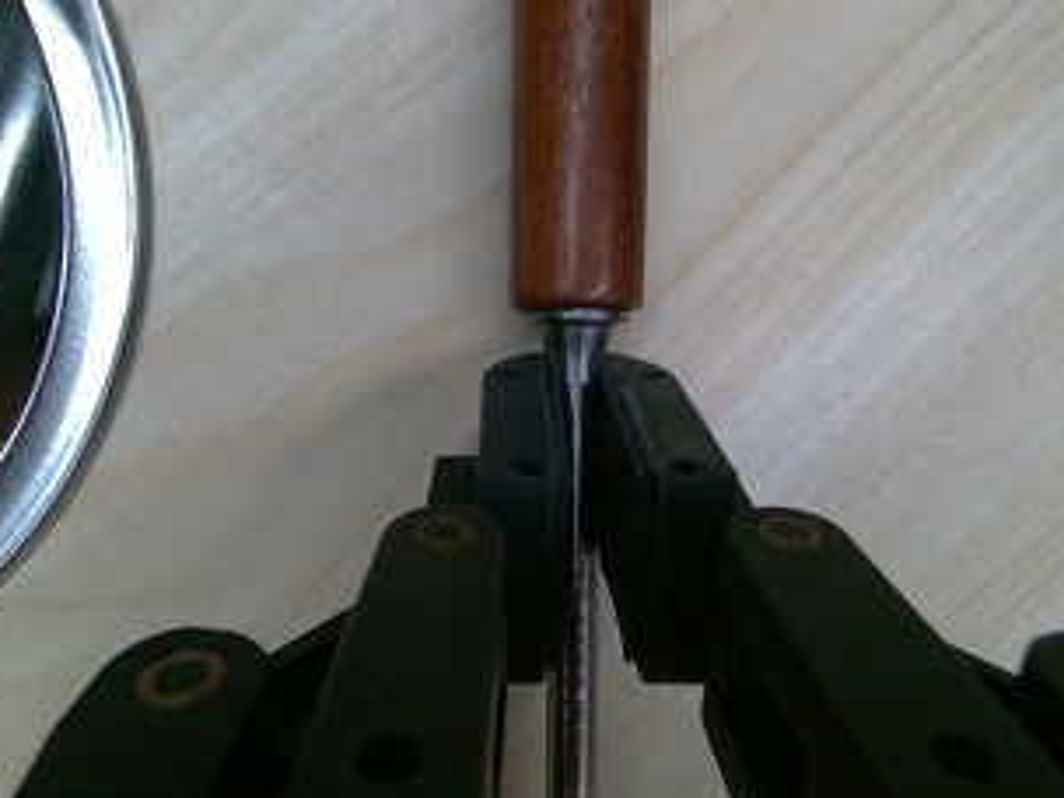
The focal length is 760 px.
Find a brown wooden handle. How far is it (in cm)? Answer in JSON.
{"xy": [579, 75], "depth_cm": 8.3}
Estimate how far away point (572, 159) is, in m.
0.084
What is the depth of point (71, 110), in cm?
10.0
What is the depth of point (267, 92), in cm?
10.5
